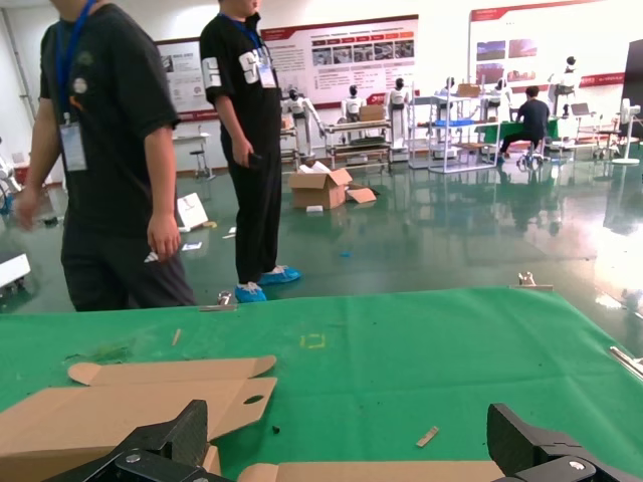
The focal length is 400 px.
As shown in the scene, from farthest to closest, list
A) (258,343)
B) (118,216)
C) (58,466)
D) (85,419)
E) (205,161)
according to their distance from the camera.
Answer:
(205,161), (118,216), (258,343), (85,419), (58,466)

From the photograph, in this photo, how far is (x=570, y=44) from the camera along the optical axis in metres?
5.392

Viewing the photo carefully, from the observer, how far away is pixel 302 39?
5672 mm

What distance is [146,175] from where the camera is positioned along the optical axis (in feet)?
3.524

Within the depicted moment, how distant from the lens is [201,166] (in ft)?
21.617

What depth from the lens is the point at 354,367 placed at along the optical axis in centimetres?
55.7

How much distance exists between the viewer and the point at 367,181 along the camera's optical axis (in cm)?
569.9

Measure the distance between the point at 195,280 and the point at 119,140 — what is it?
6.087 ft

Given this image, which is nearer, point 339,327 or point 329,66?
point 339,327

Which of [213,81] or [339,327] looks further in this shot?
[213,81]

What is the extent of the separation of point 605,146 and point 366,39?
12.609 feet

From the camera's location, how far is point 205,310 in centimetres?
76.0

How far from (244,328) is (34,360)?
0.342m

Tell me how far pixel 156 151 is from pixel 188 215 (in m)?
3.114

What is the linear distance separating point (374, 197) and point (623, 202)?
8.231 ft

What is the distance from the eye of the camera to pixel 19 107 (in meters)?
6.042

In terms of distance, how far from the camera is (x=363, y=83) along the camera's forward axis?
5803mm

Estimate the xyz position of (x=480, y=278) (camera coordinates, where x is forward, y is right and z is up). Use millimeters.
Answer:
(2532, 1013, -227)

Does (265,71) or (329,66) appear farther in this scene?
(329,66)

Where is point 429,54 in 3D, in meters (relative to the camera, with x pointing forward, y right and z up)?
(5.642, 1.527, 2.726)

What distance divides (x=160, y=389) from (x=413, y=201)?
423.4cm

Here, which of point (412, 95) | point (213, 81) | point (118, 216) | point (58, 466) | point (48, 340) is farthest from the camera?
point (412, 95)

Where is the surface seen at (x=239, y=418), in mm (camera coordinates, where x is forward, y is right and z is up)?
(414, -89, -185)
